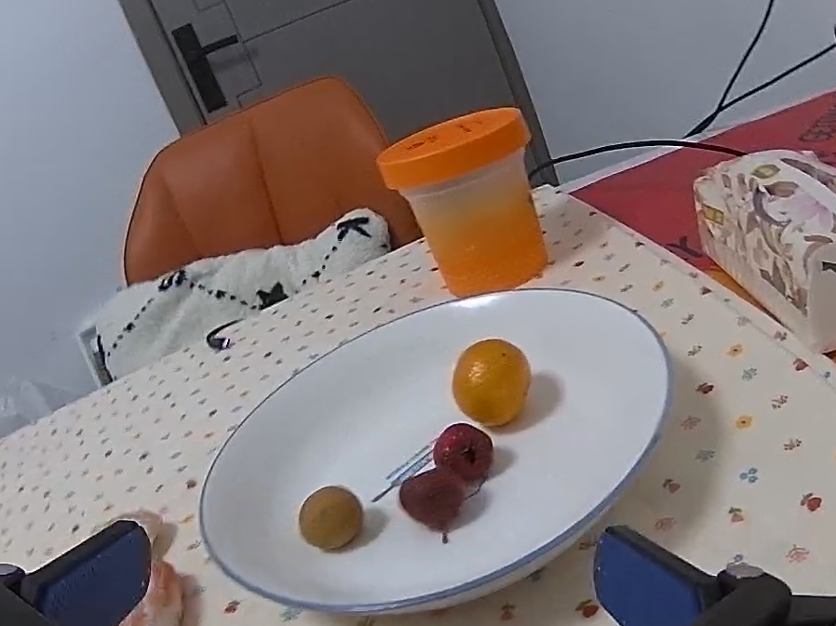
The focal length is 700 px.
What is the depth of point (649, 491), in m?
0.25
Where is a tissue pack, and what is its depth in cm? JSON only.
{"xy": [815, 241], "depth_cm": 25.1}
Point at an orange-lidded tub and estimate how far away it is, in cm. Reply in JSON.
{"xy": [471, 204], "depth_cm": 43.6}
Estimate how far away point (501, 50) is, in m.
1.74
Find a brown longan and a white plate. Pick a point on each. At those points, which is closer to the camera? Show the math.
Brown longan: at (331, 515), depth ~ 28.2 cm
White plate: at (592, 343), depth ~ 31.1 cm
Depths: 28.2 < 31.1
Answer: brown longan
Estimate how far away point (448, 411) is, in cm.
34.5
